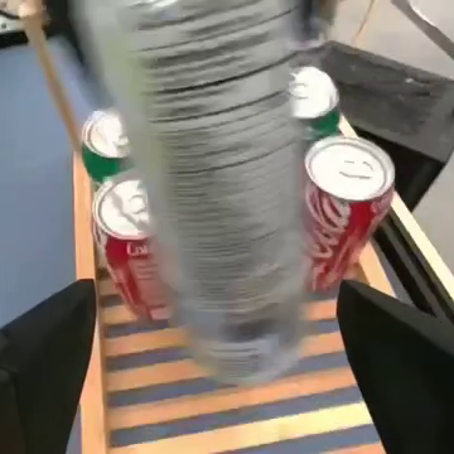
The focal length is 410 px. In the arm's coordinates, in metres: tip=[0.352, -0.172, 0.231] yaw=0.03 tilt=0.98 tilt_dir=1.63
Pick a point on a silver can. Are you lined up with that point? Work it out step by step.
Silver can: at (193, 56)
Going straight down, the gripper lands at: (215, 377)
Gap right in the picture ≈ -0.006 m
Gap up in the picture ≈ 0.039 m
Picture right, in the arm's axes = (cos(yaw), sin(yaw)) = (cos(0.03), sin(0.03)) = (1.000, 0.030)
Picture up, in the arm's axes = (-sin(yaw), cos(yaw)) = (-0.030, 1.000)
Move = gap right · picture right + gap up · picture up = -0.006 · (1.000, 0.030) + 0.039 · (-0.030, 1.000) = (-0.007, 0.039) m
Goal = tip + move = (0.352, -0.172) + (-0.007, 0.039) = (0.345, -0.133) m
Length of the move = √((-0.007)² + 0.039²) = 0.040 m
Lined up (within 0.02 m)? 0.040 ≥ 0.02, so no
